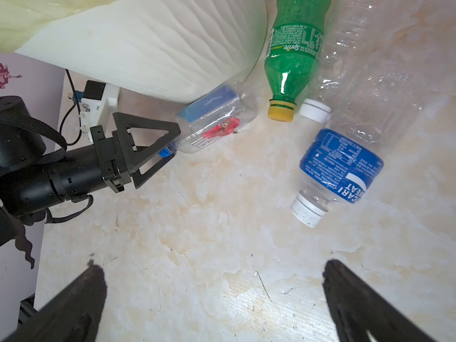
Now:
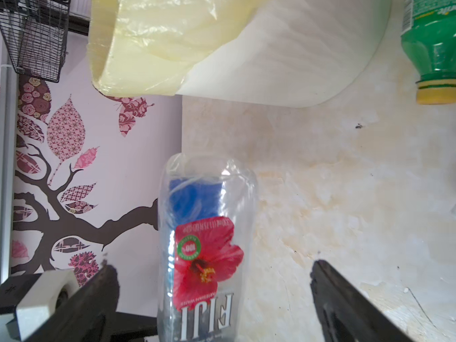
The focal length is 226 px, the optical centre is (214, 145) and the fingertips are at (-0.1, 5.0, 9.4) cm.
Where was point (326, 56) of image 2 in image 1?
[210, 60]
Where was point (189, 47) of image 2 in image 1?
out of view
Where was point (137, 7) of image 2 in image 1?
out of view
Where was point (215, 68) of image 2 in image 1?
[86, 37]
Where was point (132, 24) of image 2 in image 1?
out of view
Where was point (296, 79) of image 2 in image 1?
[182, 75]
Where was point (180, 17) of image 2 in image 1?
out of view
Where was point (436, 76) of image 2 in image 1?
[282, 97]
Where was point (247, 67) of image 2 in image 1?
[129, 48]
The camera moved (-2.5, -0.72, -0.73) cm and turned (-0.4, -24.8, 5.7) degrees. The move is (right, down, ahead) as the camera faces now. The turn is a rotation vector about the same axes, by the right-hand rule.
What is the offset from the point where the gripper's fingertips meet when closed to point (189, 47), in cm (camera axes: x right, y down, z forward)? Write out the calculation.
Match in image 1: out of view, so can't triangulate
Estimated depth ≈ 15.6 cm
Right of the camera ≈ -1.7 cm
Down from the camera ≈ -6.3 cm
Offset = (right, down, depth) - fingertips = (-1.7, -6.3, 15.6) - (-0.1, 5.0, 9.4) = (-1.6, -11.3, 6.2) cm
Is that point where the fingertips would close? no
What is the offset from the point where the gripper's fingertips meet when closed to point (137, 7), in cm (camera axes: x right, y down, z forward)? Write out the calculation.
Match in image 1: out of view, so can't triangulate
Estimated depth ≈ 13.0 cm
Right of the camera ≈ -4.4 cm
Down from the camera ≈ -7.4 cm
Offset = (right, down, depth) - fingertips = (-4.4, -7.4, 13.0) - (-0.1, 5.0, 9.4) = (-4.3, -12.4, 3.6) cm
Is that point where the fingertips would close? no
